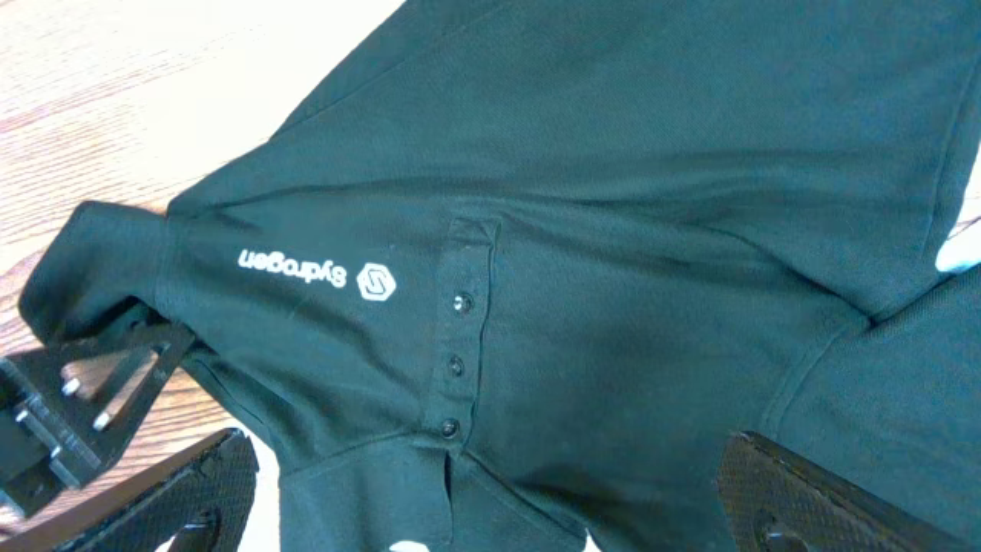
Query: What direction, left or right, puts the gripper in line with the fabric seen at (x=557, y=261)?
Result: Right.
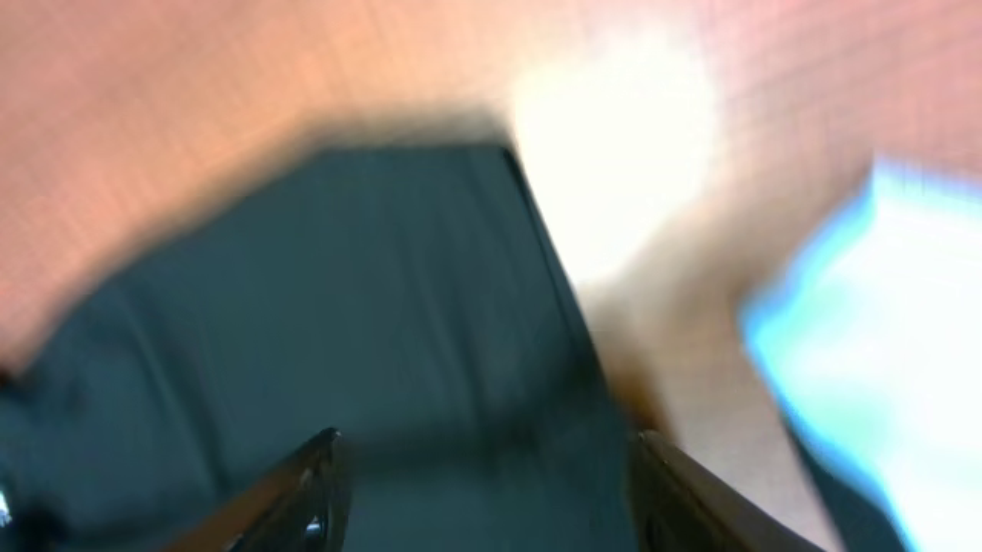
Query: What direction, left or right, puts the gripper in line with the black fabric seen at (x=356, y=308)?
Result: Left.
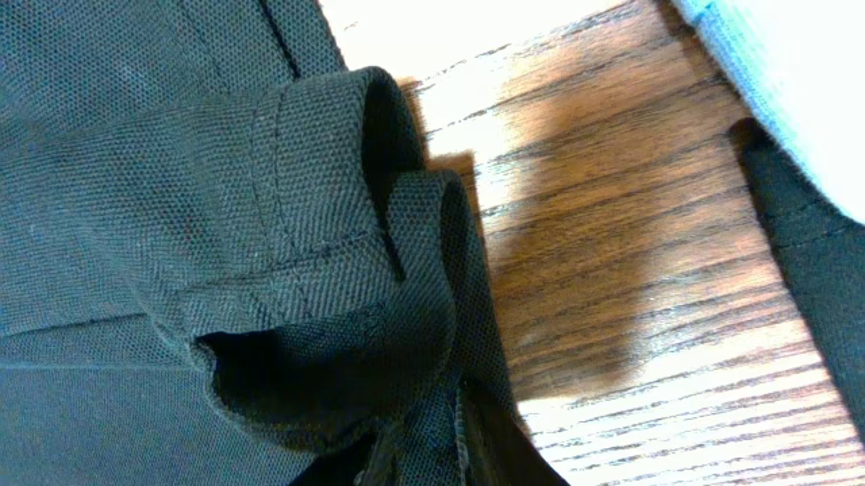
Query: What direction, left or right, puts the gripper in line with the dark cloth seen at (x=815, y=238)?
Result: Right.
